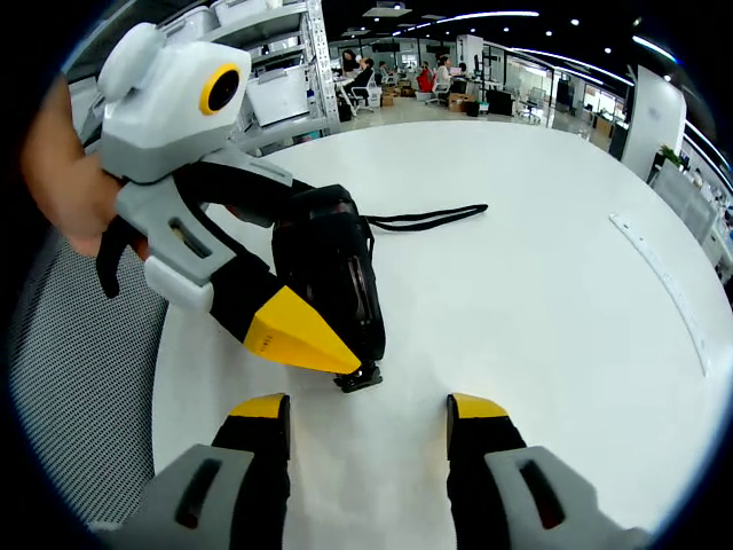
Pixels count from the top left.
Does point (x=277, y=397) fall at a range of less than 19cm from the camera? Yes
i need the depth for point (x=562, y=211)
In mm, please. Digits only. 218
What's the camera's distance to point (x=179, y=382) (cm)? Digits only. 13.8
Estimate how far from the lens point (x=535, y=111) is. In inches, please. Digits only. 120.2
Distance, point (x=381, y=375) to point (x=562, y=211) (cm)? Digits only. 28.2
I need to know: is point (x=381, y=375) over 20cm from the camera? No
